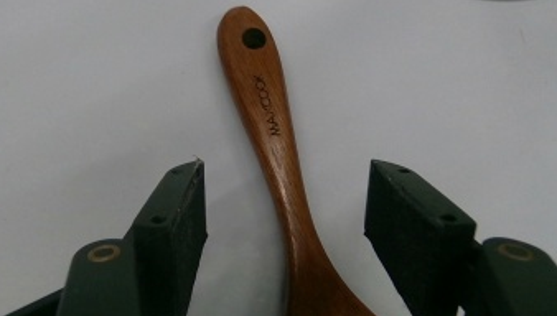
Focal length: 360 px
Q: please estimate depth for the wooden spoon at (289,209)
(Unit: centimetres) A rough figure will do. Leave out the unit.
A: 13
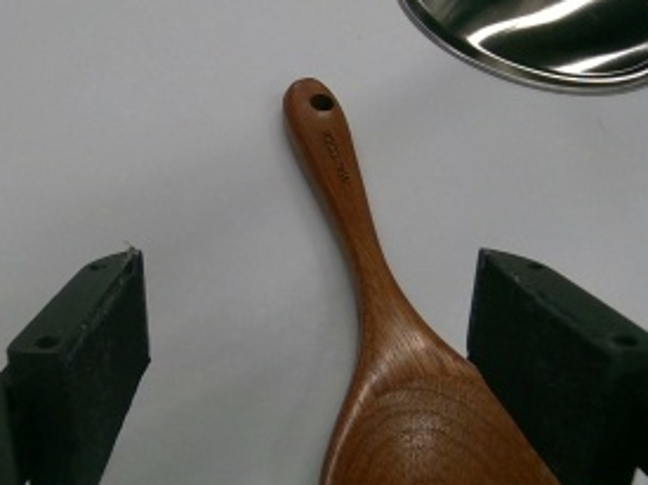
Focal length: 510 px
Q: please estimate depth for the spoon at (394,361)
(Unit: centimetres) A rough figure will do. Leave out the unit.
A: 15
